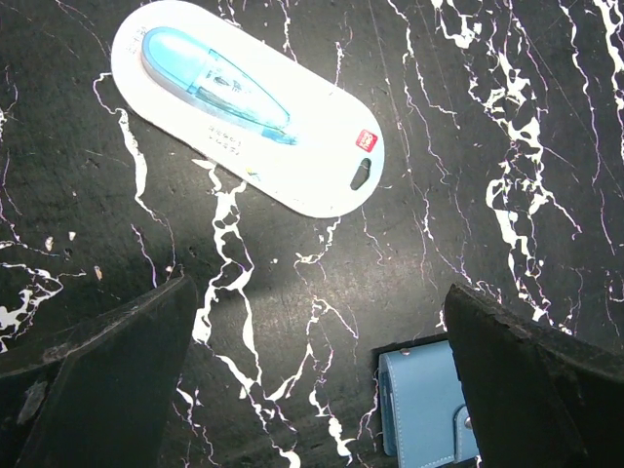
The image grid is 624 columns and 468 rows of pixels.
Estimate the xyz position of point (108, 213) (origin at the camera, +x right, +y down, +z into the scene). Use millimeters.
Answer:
(-112, -11, 234)

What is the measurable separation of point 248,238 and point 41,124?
12.4 centimetres

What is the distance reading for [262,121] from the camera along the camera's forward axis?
25.1 centimetres

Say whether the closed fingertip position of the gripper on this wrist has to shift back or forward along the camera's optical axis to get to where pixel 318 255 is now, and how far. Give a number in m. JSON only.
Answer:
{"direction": "forward", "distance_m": 0.116}

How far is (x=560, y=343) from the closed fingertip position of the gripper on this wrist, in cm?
8.0

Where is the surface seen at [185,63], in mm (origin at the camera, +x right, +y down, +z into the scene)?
(-69, -93, 233)

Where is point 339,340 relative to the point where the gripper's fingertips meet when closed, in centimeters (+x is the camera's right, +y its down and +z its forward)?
(1.6, 5.0, 12.2)

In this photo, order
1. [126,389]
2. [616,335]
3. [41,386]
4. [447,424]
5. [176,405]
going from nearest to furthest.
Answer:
[41,386]
[126,389]
[176,405]
[447,424]
[616,335]

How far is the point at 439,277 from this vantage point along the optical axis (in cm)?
28.7

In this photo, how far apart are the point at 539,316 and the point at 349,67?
0.745 ft

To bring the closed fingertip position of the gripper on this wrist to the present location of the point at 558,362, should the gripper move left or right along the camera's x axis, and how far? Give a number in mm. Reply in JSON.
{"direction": "right", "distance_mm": 44}

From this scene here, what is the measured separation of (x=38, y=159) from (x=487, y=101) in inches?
11.03

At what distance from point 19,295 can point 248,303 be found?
121 millimetres

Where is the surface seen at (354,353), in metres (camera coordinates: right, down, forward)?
(0.028, 0.078, 0.274)

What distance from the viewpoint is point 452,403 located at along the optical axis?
27.3cm

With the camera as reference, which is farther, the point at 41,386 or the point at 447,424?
the point at 447,424

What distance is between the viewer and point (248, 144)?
0.819ft

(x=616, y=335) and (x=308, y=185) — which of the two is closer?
(x=308, y=185)

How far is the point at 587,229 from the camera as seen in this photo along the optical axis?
1.042 feet

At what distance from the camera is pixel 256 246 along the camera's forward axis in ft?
0.838

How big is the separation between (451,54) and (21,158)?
26.6 cm

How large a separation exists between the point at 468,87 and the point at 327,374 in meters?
0.216

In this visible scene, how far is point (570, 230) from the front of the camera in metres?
0.314

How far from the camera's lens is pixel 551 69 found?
302mm

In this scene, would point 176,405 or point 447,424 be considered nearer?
point 176,405

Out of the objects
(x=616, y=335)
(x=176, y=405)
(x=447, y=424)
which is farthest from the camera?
(x=616, y=335)

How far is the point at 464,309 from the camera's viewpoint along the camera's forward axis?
0.417 ft
